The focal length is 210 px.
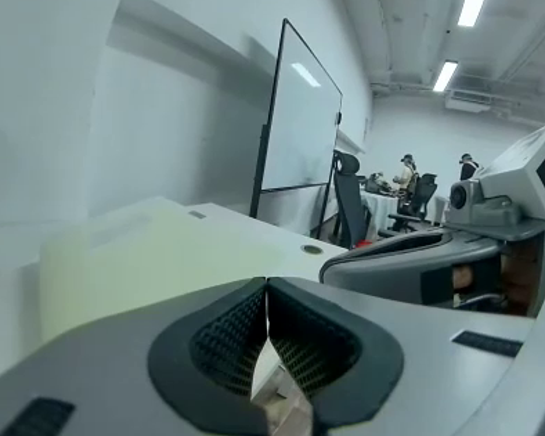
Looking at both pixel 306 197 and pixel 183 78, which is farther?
pixel 306 197

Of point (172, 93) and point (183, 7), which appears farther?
point (172, 93)

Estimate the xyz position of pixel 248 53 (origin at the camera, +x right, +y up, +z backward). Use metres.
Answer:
(-0.112, 0.782, -0.796)

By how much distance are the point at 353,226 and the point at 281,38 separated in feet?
3.767

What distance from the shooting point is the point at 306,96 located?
3.603 feet

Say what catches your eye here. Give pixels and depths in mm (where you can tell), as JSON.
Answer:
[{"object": "whiteboard stand", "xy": [296, 122], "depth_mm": 1088}, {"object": "folder", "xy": [143, 249]}]

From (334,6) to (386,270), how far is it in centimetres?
265.1

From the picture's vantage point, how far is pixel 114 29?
0.411 metres

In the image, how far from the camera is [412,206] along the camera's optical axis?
3.146m

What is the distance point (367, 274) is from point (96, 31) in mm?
735

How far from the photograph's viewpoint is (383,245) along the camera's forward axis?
0.147 m

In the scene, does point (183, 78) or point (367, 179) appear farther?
point (367, 179)

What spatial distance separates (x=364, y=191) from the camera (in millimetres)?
2315

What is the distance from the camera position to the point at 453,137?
3603mm

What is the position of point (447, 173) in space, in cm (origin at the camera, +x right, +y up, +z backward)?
(388.6, 80.9, -380.2)

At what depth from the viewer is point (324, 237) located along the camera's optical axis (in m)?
2.802

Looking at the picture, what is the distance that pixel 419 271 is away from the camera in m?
0.098

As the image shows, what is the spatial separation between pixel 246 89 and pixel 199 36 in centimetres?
46.0
